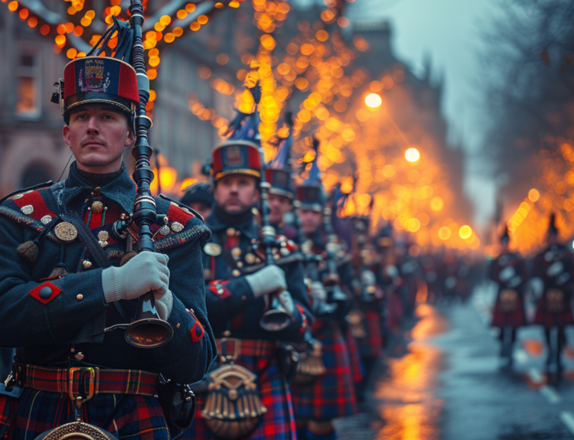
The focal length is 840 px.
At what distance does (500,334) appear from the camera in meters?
13.4

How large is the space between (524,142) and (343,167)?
43.5 ft

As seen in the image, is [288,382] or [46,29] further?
[46,29]

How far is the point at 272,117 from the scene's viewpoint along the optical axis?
1919 centimetres

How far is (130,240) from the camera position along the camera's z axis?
2801mm

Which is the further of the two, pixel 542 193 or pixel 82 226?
pixel 542 193

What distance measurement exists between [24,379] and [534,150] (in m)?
39.1

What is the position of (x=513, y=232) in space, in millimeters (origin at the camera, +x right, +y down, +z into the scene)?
(18006, 972, 66438)

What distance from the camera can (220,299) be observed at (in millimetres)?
4465

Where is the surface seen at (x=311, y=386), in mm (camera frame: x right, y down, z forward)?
(201, 1382, 6965)

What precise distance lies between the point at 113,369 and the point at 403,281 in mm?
19098

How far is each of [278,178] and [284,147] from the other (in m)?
0.71

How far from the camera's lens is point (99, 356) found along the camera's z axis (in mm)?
2768

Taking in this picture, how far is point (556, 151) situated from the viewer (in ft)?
107

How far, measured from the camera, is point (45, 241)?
2768 mm

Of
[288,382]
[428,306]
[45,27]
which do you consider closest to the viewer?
[288,382]

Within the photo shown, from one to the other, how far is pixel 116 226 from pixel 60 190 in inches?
10.4

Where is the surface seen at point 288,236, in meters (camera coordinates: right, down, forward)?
(0.01, 0.16, 7.83)

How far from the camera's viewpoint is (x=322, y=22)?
18953mm

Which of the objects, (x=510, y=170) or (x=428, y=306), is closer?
(x=428, y=306)

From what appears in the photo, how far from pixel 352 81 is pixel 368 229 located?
47.4 ft

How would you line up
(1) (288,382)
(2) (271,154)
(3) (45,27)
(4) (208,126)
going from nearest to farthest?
(1) (288,382), (3) (45,27), (2) (271,154), (4) (208,126)

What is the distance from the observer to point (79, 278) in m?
2.64
